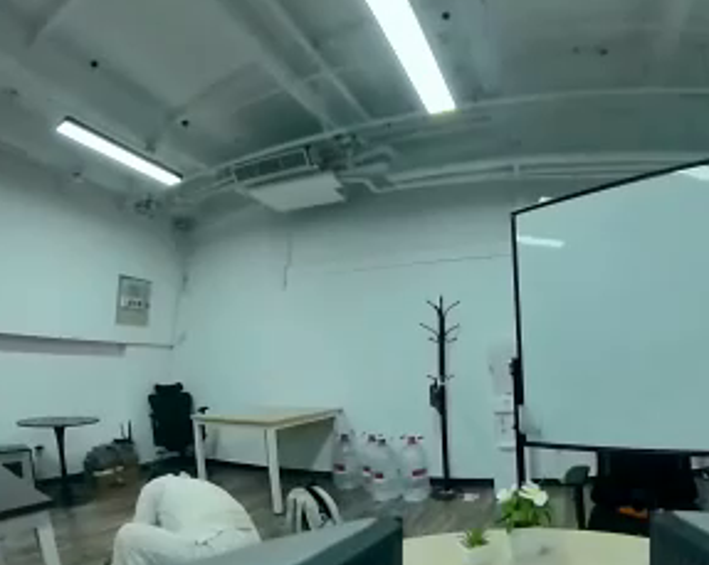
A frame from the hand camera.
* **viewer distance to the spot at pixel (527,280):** 1232 millimetres
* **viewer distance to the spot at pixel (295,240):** 4463 millimetres
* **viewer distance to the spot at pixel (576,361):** 1021 millimetres
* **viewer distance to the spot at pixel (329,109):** 3503 millimetres
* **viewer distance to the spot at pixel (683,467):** 1004 millimetres
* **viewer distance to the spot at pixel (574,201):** 1110 millimetres
